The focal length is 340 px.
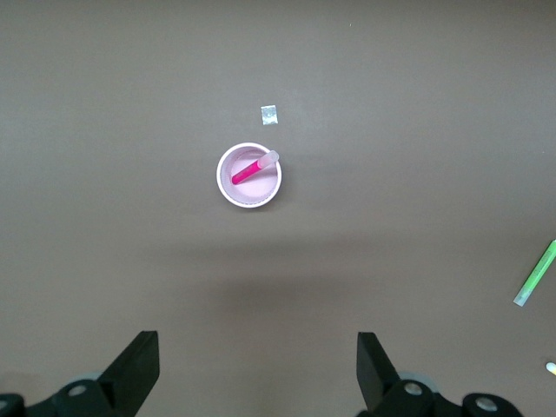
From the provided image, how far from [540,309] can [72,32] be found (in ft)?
3.027

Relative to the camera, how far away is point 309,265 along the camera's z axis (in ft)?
1.915

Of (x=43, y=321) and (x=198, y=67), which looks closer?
(x=198, y=67)

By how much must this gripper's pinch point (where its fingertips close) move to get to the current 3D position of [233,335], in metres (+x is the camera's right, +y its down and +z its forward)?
(-0.074, 0.159, 0.436)

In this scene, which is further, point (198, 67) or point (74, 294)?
point (74, 294)

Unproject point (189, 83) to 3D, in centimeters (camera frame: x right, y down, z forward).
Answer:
(-14.7, -20.8, 54.4)

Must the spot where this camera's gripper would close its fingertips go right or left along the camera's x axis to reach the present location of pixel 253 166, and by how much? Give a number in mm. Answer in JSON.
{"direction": "left", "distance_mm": 30}

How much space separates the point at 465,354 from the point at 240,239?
1.499 feet

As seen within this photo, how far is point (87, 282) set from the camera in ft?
1.928

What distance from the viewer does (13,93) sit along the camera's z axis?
54.6 cm

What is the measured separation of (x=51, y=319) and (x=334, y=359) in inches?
20.21

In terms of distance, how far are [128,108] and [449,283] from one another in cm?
62.3

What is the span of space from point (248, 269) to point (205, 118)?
264 mm

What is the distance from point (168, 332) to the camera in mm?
600

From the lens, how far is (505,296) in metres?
0.592

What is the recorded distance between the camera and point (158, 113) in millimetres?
550

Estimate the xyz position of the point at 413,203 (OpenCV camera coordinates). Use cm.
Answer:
(22.6, -1.5, 57.0)

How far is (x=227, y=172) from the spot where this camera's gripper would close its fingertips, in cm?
38.9

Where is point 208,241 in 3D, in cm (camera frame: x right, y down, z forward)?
(-12.3, 5.1, 57.8)

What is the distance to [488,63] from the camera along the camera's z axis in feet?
1.771

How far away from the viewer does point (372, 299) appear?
23.31 inches

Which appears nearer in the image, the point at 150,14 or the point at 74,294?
the point at 150,14

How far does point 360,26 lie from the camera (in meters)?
0.532

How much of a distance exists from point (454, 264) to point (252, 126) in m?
0.421

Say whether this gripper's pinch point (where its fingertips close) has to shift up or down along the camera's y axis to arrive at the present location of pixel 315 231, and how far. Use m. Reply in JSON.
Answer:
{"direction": "up", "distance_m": 0.029}
